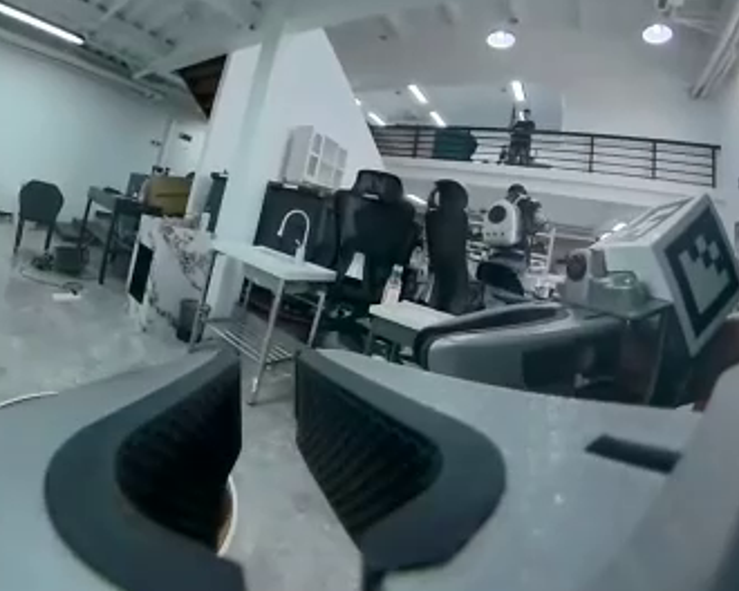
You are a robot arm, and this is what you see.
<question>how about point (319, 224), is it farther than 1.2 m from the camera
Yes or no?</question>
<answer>Yes</answer>
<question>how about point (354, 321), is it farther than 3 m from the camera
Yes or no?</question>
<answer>No</answer>
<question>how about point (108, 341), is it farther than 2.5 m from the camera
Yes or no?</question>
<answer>No</answer>
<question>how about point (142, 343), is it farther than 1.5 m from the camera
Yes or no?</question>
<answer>Yes</answer>
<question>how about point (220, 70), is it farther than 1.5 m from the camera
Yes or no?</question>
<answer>Yes</answer>
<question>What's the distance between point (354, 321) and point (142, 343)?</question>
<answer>About 1.382 m</answer>
